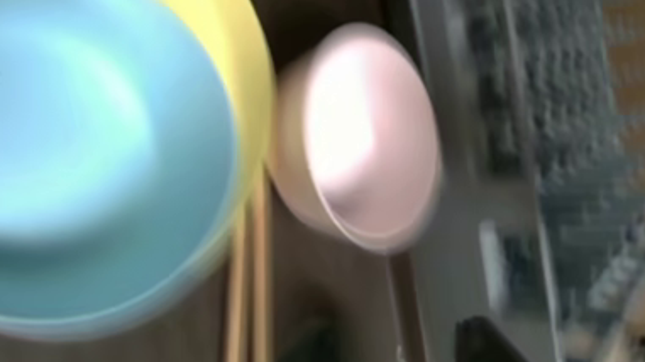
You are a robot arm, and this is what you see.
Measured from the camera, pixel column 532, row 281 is 35.8 centimeters away.
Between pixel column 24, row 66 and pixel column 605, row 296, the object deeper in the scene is pixel column 605, row 296.
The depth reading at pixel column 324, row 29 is 35.2 centimeters.
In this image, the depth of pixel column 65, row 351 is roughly 23.4 centimeters.
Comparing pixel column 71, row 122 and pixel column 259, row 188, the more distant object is pixel column 259, row 188.
